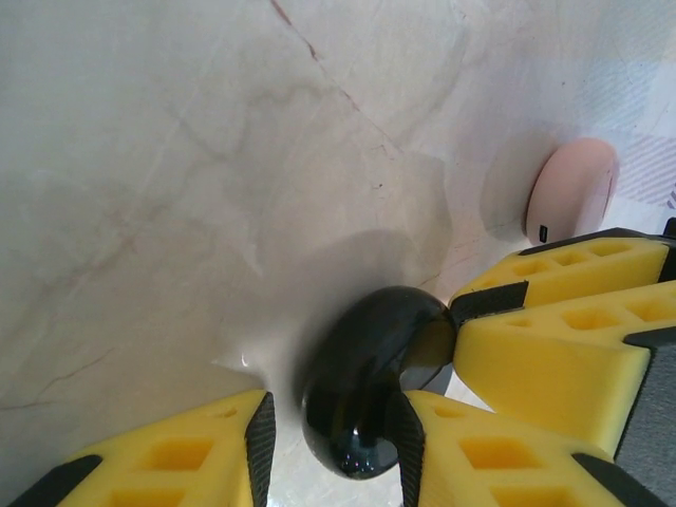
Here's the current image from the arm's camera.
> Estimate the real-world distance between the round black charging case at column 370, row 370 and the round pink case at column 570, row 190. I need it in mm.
~114 millimetres
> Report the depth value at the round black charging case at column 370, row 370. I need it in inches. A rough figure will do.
~3 inches
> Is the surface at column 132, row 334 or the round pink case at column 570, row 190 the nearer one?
the surface at column 132, row 334
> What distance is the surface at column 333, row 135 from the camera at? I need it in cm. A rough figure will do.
~8 centimetres
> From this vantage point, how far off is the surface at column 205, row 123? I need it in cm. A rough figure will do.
~6 centimetres
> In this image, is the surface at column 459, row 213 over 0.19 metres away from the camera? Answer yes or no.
no
